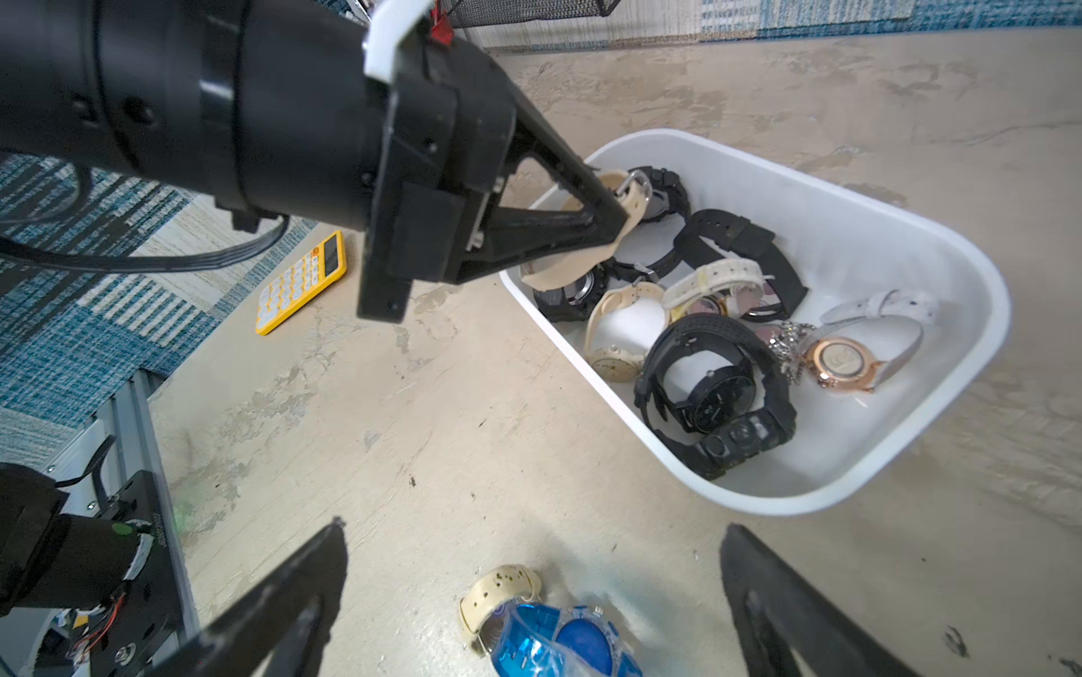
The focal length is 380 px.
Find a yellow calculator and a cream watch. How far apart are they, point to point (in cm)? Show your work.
Yellow calculator: pixel (301, 282), depth ≈ 48.2 cm
Cream watch: pixel (565, 271), depth ≈ 19.0 cm
Offset across the image ≈ 31.3 cm
Depth offset = 48.2 - 19.0 = 29.2 cm
Distance = √(offset across the image² + depth offset²) = √(31.3² + 29.2²) = 42.8 cm
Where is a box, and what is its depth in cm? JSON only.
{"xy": [819, 503], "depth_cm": 14.2}
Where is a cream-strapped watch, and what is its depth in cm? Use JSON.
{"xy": [497, 588], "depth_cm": 18.6}
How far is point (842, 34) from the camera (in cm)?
39.1
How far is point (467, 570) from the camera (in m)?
0.24
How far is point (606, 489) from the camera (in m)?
0.24
